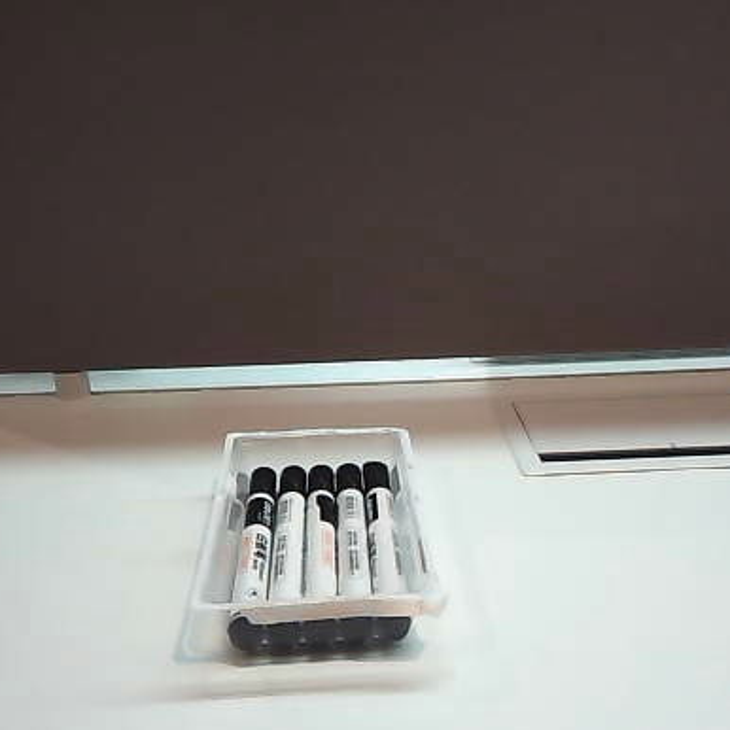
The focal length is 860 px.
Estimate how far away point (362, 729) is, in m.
0.325
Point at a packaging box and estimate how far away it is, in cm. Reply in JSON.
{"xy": [208, 577], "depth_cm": 37.2}
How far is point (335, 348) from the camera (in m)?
0.615
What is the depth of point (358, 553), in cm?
40.1
